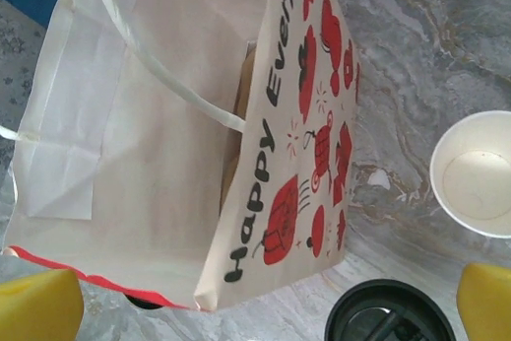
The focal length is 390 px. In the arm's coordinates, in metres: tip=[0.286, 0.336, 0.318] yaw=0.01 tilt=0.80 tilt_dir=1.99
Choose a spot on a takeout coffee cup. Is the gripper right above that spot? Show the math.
Takeout coffee cup: pixel (502, 170)
Going straight down, the gripper lands at: (389, 257)
Offset right in the image ≈ 0.104 m
Offset up in the image ≈ 0.072 m
Image right, in the arm's axes = (cos(yaw), sin(yaw)) = (cos(0.01), sin(0.01)) = (1.000, 0.010)
Image up, in the arm's axes = (-sin(yaw), cos(yaw)) = (-0.010, 1.000)
Move = offset right × image right + offset up × image up = 0.104 × (1.000, 0.010) + 0.072 × (-0.010, 1.000) = (0.103, 0.073) m
Target = tip + move = (0.286, 0.336) + (0.103, 0.073) = (0.389, 0.409) m
Distance to move = √(0.103² + 0.073²) = 0.126 m
Lined up (within 0.02 m)? 0.126 ≥ 0.02, so no
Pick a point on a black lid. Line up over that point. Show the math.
Black lid: pixel (388, 330)
Going straight down, the gripper lands at: (389, 257)
Offset right in the image ≈ 0.005 m
Offset up in the image ≈ -0.044 m
Image right, in the arm's axes = (cos(yaw), sin(yaw)) = (cos(0.01), sin(0.01)) = (1.000, 0.010)
Image up, in the arm's axes = (-sin(yaw), cos(yaw)) = (-0.010, 1.000)
Move = offset right × image right + offset up × image up = 0.005 × (1.000, 0.010) + (-0.044) × (-0.010, 1.000) = (0.005, -0.044) m
Target = tip + move = (0.286, 0.336) + (0.005, -0.044) = (0.291, 0.292) m
Distance to move = √(0.005² + (-0.044)²) = 0.044 m
Lined up before the move (within 0.02 m)? 0.044 ≥ 0.02, so no
